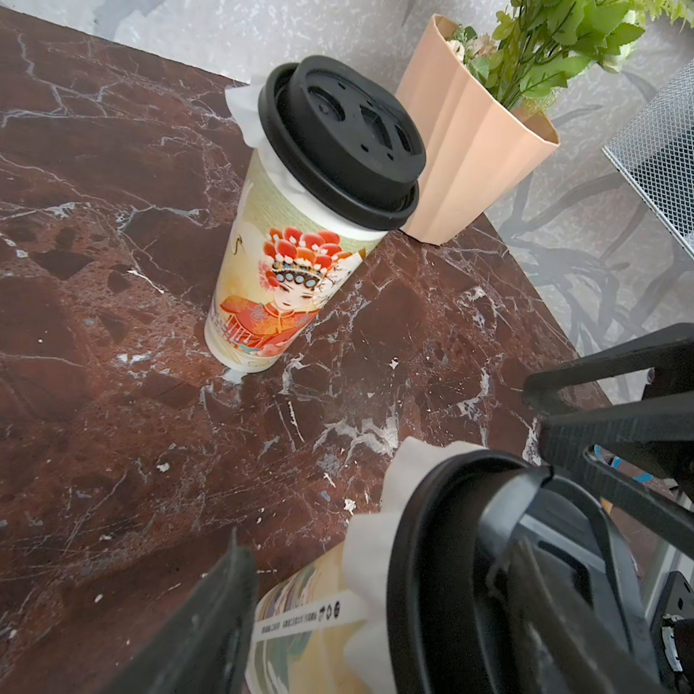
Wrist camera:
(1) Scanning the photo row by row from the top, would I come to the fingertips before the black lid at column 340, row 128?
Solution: No.
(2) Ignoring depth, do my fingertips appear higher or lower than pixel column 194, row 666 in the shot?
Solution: The fingertips are higher in the shot.
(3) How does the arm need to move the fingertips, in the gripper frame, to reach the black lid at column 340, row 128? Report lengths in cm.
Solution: Relative to the gripper's fingertips, the black lid at column 340, row 128 is positioned 1.6 cm to the left, 9.0 cm up and 12.9 cm forward.
